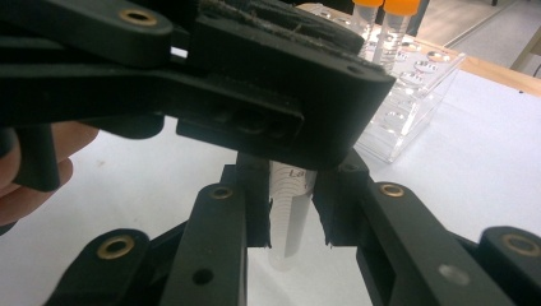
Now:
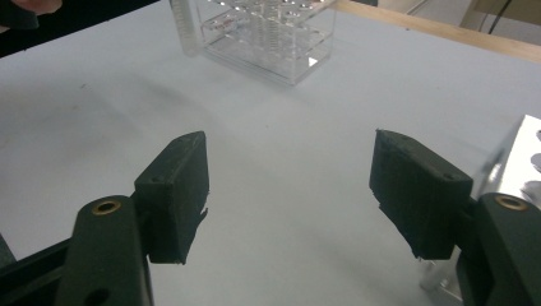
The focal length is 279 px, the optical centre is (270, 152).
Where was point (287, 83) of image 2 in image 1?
[380, 159]
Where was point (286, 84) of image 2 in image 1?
[379, 161]
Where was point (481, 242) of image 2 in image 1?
on the gripper
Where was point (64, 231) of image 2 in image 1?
out of view
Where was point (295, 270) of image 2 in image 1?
out of view
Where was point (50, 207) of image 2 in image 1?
out of view
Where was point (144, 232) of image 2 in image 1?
on the gripper
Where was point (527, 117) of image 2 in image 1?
out of view
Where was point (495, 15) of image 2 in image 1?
out of view
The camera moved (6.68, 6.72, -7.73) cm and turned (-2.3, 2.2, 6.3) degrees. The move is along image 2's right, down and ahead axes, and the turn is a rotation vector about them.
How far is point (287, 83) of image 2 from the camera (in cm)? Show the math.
Match in image 1: (380, 159)
Lens distortion: small
Without the rotation = (380, 159) rotated by (2.3, -2.2, -6.3) degrees = (367, 136)
Parallax in x = 367 − 287 = 80 px
Pixels from centre = 367 − 270 = 97 px
Depth = (focal length × move right − pixels from centre × move ahead) ÷ parallax = (279 × 6.68 − 97 × (-7.73)) ÷ 80 = (1863.72 − (-749.81)) ÷ 80 = 2613.53 ÷ 80 = 32.7 cm
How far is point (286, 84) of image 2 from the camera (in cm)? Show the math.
Match in image 1: (379, 161)
Lens distortion: small
Without the rotation = (379, 161) rotated by (2.3, -2.2, -6.3) degrees = (367, 139)
Parallax in x = 367 − 286 = 81 px
Pixels from centre = 367 − 270 = 97 px
Depth = (focal length × move right − pixels from centre × move ahead) ÷ parallax = (279 × 6.68 − 97 × (-7.73)) ÷ 81 = (1863.72 − (-749.81)) ÷ 81 = 2613.53 ÷ 81 = 32.3 cm
